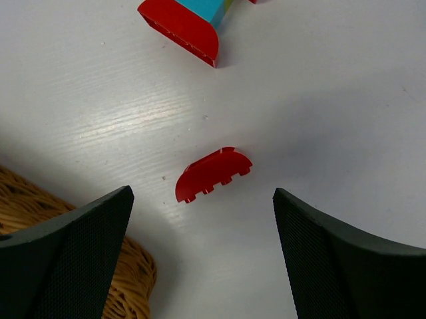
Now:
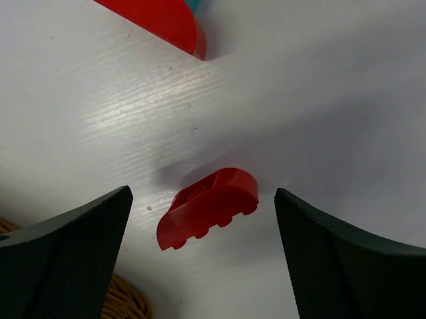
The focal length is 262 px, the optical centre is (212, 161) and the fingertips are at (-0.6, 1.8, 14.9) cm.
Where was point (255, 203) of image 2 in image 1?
[250, 165]
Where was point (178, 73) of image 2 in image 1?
[197, 75]
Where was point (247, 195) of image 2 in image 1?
[244, 158]
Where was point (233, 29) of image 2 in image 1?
[239, 49]
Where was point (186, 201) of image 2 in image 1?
[198, 165]
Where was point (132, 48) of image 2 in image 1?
[165, 55]
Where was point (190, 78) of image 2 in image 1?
[205, 79]
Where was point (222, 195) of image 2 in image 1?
[224, 159]
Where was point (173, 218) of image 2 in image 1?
[187, 177]
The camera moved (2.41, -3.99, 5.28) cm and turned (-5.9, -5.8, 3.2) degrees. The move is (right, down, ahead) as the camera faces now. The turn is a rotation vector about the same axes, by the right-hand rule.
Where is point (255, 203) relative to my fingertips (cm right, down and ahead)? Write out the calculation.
In image 1: (250, 165)
Lens distortion: small
With the camera's turn undone = (250, 165) rotated by (5.9, 5.8, -3.2) degrees = (277, 135)
Shift in y = 135 - 203 = -68 px
Pixels from centre = 135 - 161 = -26 px
Depth = (focal length × move down - pixels from centre × move ahead) / shift = (262 × (-3.99) - (-26) × 5.28) / (-68) = (-1045.38 - (-137.28)) / (-68) = -908.1 / (-68) = 13.4 cm
Right of the camera = (x - centre x) × depth / focal length = (255 - 212) × 13.4 / 262 = 2.2 cm
Down from the camera = (y - centre y) × depth / focal length = (203 - 161) × 13.4 / 262 = 2.1 cm
Offset = (right, down, depth) - fingertips = (2.2, 2.1, 13.4) - (-0.6, 1.8, 14.9) = (2.8, 0.3, -1.5) cm
Between the fingers? maybe
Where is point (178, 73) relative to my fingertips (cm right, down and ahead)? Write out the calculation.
In image 1: (197, 75)
Lens distortion: small
With the camera's turn undone = (197, 75) rotated by (5.9, 5.8, -3.2) degrees = (218, 44)
Shift in x = 218 - 178 = 40 px
Pixels from centre = 218 - 212 = 6 px
Depth = (focal length × move right - pixels from centre × move ahead) / shift = (262 × 2.41 - 6 × 5.28) / 40 = (631.42 - 31.68) / 40 = 599.74 / 40 = 15.0 cm
Right of the camera = (x - centre x) × depth / focal length = (178 - 212) × 15.0 / 262 = -1.9 cm
Down from the camera = (y - centre y) × depth / focal length = (73 - 161) × 15.0 / 262 = -5.0 cm
Offset = (right, down, depth) - fingertips = (-1.9, -5.0, 15.0) - (-0.6, 1.8, 14.9) = (-1.3, -6.8, 0.1) cm
Between the fingers? no
